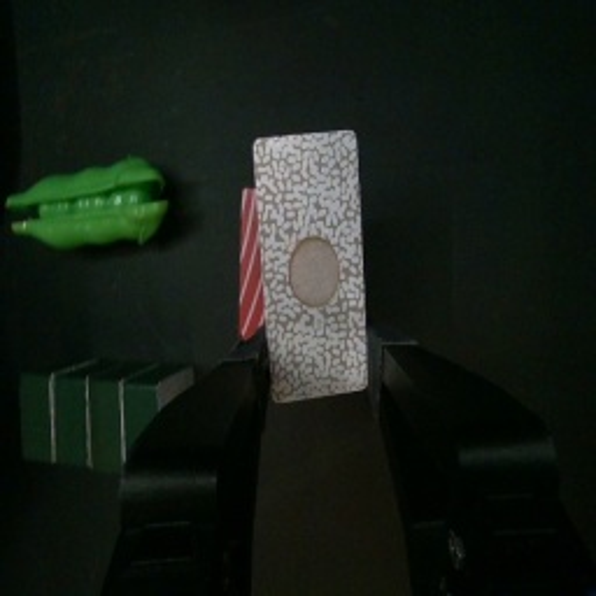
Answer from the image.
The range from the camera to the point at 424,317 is 7.7 inches.
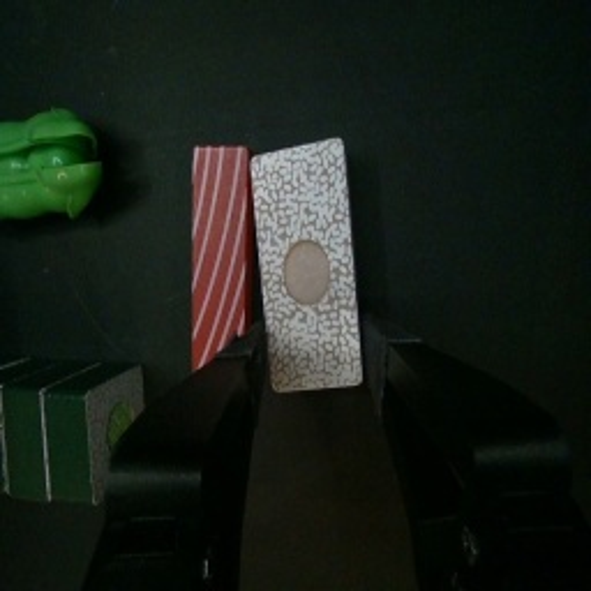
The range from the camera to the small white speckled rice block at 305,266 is 5.5 inches.
